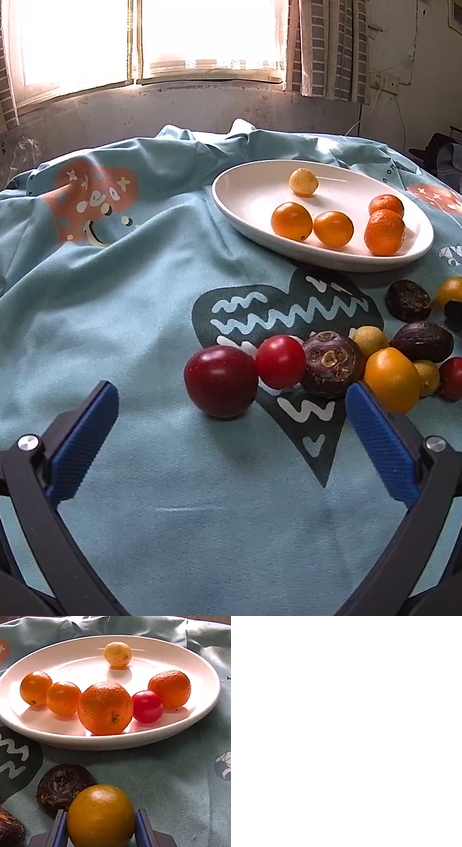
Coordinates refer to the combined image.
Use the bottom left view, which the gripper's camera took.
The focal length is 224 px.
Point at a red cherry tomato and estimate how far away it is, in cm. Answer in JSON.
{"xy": [147, 706], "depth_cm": 18.5}
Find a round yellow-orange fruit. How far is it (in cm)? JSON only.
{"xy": [101, 820], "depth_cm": 10.6}
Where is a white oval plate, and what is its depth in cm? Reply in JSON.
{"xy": [70, 662], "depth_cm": 30.9}
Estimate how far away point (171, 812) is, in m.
0.140
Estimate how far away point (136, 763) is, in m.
0.169
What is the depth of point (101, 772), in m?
0.167
